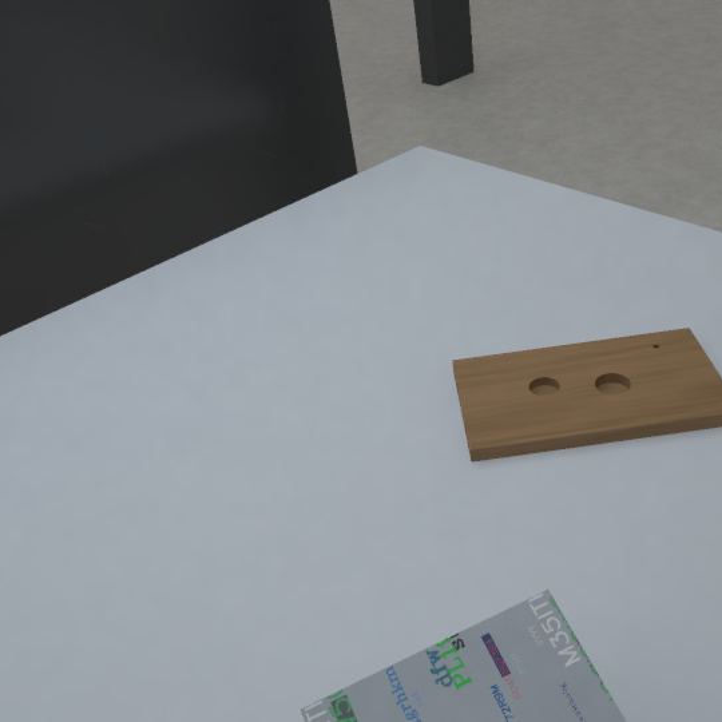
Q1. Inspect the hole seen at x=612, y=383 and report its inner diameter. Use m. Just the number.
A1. 0.021

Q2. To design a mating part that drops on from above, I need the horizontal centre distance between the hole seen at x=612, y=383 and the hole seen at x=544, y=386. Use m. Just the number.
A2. 0.040

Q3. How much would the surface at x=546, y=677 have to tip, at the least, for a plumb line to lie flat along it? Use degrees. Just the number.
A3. 71

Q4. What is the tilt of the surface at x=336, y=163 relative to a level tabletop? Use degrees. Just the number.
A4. 90

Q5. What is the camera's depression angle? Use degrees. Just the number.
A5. 35

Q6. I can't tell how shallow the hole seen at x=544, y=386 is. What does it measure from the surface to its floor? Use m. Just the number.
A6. 0.006

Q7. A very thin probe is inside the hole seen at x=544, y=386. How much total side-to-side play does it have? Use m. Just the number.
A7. 0.018

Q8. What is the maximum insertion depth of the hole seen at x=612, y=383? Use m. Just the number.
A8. 0.007

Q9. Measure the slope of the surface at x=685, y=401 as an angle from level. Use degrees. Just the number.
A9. 0

